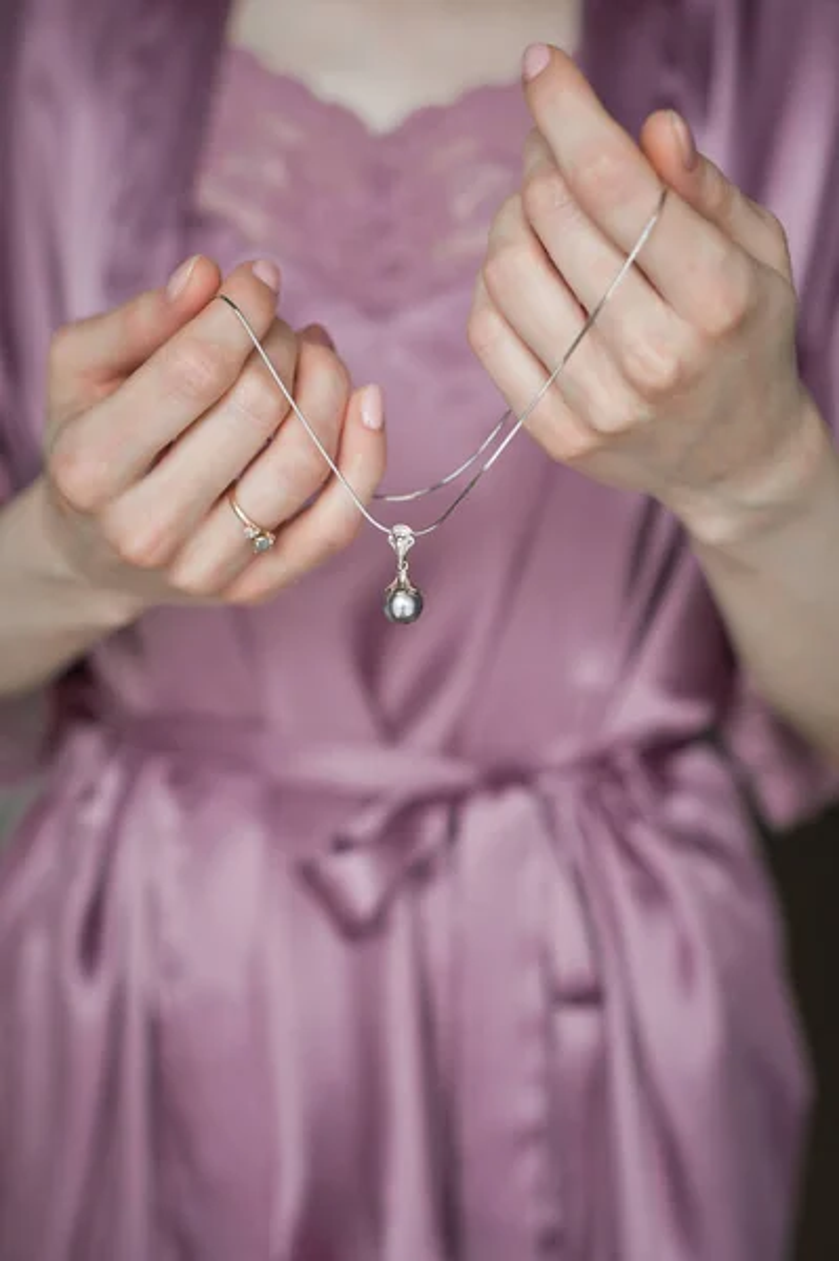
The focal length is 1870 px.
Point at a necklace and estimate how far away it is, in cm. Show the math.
Location: (404, 536)
Endpoints: (371, 524), (665, 188)
Span in the image = √((665 − 371)² + (524 − 188)²) = 446 px
Actual span ≈ 13.2 cm
Distance from the camera = focal length × actual span / span in the image = 1870 × 13.2 / 446 = 55.3 cm
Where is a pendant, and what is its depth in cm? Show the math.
Location: (402, 583)
Endpoints: (400, 526), (402, 625)
Span in the image = √((402 − 400)² + (625 − 526)²) = 99 px
Actual span ≈ 2.9 cm
Distance from the camera = focal length × actual span / span in the image = 1870 × 2.9 / 99 = 54.8 cm
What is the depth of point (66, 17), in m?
0.663
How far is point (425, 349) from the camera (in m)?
0.633
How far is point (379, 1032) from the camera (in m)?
0.668
